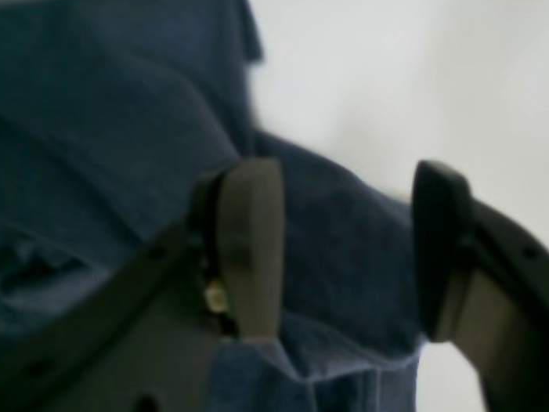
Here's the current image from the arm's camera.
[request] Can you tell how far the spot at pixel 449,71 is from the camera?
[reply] Approximately 21.1 cm
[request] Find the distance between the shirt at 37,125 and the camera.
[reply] Approximately 20.5 cm
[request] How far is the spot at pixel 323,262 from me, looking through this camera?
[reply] Approximately 18.7 cm
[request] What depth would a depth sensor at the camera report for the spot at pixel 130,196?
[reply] Approximately 19.5 cm
